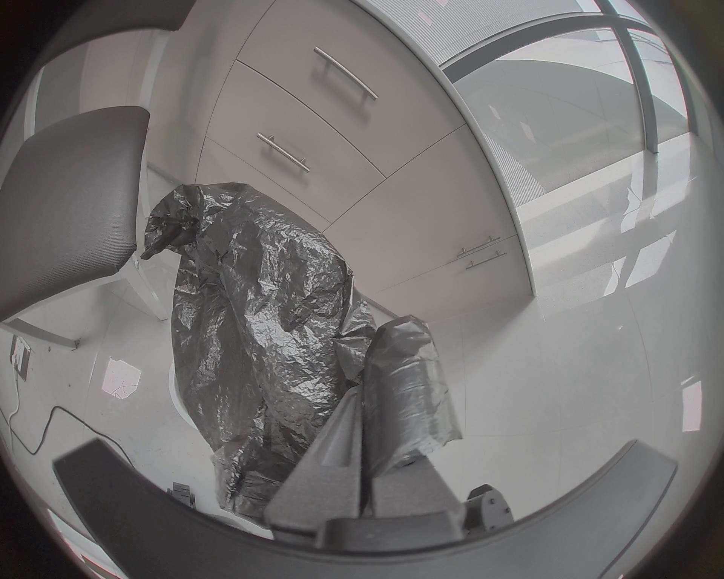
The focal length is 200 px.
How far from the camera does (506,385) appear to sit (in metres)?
0.635

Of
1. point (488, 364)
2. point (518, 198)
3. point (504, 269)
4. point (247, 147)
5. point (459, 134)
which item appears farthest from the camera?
point (518, 198)

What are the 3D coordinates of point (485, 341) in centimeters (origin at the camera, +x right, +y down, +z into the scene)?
(57.3, 24.3, 79.5)

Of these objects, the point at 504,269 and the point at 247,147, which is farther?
the point at 504,269

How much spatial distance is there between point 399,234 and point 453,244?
0.178 m

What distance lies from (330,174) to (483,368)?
94.0 centimetres

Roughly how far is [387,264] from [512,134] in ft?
2.762

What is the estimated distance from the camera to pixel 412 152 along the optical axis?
1.210 ft

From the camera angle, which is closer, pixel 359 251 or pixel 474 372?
pixel 359 251

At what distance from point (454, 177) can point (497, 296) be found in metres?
0.607

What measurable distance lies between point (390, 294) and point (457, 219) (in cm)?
46.4

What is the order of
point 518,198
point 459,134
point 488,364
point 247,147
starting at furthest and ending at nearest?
point 518,198
point 488,364
point 247,147
point 459,134

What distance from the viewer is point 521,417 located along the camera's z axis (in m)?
0.528

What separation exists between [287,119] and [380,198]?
0.295m

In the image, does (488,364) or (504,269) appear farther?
(488,364)

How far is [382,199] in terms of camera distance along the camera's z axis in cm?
48.7

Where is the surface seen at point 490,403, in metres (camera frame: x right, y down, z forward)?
(0.538, 0.477, 0.647)

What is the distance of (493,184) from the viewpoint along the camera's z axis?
38.7 centimetres

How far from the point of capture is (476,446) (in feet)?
1.945

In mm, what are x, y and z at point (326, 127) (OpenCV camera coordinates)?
(-76, -348, 343)

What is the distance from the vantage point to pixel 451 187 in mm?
424

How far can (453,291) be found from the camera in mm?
790

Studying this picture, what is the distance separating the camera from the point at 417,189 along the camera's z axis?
0.447 meters
